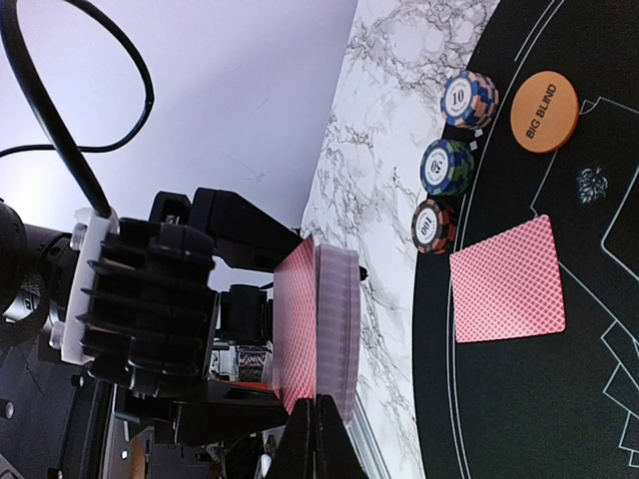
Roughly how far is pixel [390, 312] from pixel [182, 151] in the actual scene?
0.461 metres
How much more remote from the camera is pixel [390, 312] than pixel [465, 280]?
0.092 metres
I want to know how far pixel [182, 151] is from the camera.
0.573 metres
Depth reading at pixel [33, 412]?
2.779 metres
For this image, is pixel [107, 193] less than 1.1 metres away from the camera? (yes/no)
Yes
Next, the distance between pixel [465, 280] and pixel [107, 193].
0.630 metres
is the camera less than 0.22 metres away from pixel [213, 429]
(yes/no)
Yes
